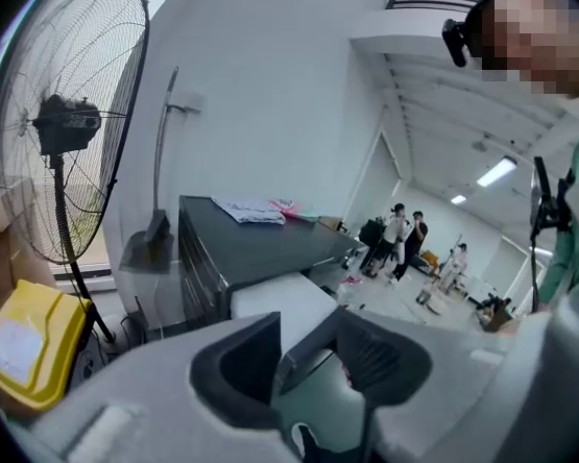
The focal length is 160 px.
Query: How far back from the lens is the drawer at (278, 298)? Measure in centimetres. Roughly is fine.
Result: Approx. 26 centimetres.
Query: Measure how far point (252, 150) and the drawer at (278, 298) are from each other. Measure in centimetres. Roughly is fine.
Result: Approx. 88 centimetres.
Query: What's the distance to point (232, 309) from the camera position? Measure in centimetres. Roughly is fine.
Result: Approx. 25 centimetres.
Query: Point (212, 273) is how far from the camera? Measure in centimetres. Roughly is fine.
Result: Approx. 27 centimetres.
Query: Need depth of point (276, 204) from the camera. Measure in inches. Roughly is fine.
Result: Approx. 27 inches.
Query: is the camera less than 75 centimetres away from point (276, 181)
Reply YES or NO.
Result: NO.
